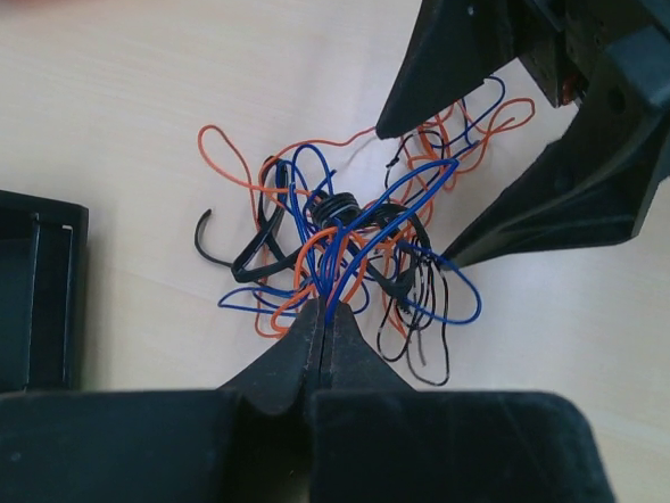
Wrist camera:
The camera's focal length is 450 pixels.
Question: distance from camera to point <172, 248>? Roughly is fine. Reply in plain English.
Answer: Relative to the camera, point <172, 248> sits at a depth of 296 mm.

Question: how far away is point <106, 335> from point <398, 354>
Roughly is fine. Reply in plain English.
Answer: Measured in 3D, the distance from point <398, 354> to point <106, 335> is 187 mm.

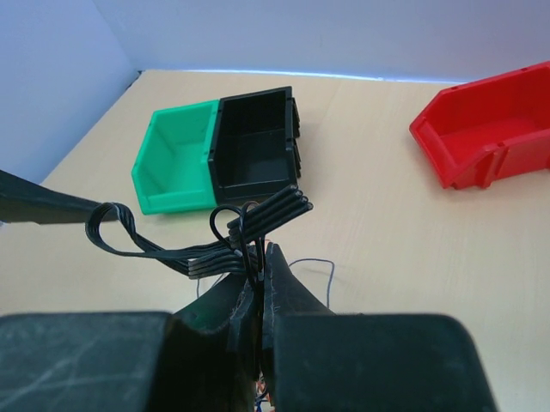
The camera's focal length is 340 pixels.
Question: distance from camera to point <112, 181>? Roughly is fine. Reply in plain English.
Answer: Relative to the camera, point <112, 181> sits at a depth of 621 mm.

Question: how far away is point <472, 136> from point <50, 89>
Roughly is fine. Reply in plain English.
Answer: Measured in 3D, the distance from point <50, 89> to point <472, 136> is 797 mm.

